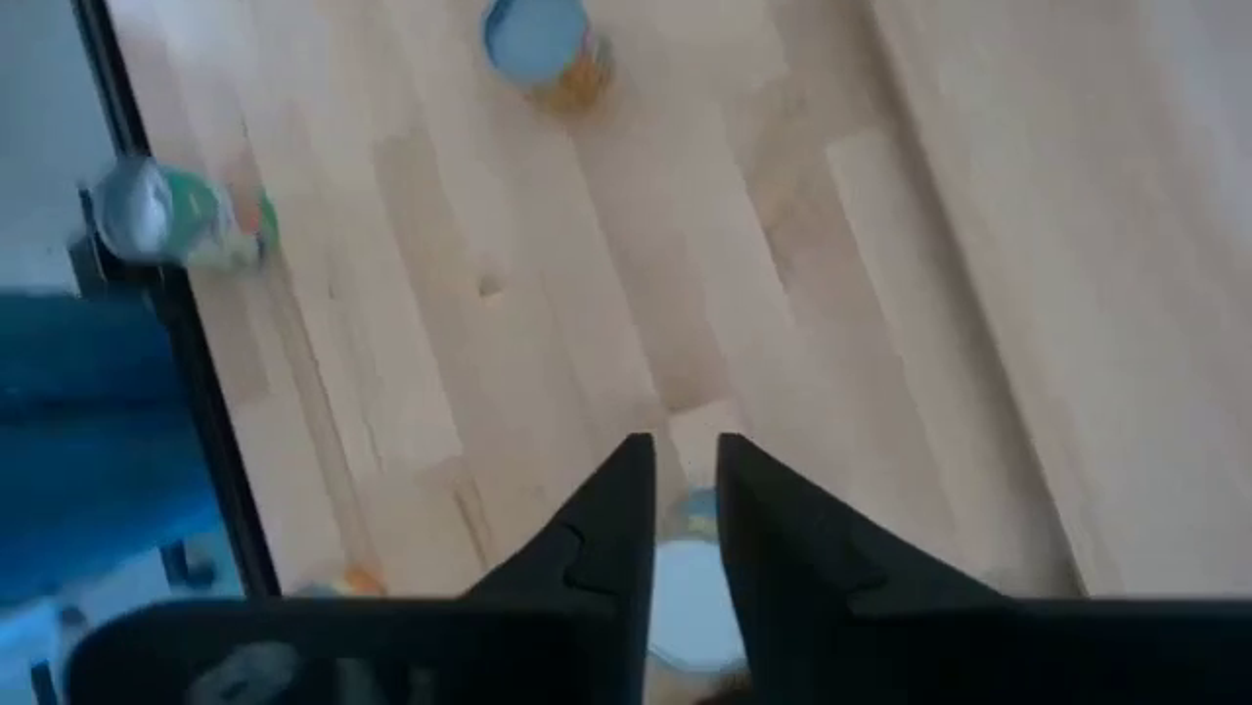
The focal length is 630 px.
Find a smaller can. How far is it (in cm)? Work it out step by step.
Pixel: (544, 47)
Opposite edges: (488, 56), (609, 56)
Size in pixels = 609 - 488 = 121 px
Actual size ≈ 7.2 cm
Distance = focal length · actual size / size in pixels = 630 · 7.2 / 121 = 37.5 cm
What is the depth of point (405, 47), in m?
0.442
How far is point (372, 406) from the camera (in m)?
0.456
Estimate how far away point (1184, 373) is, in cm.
28.9
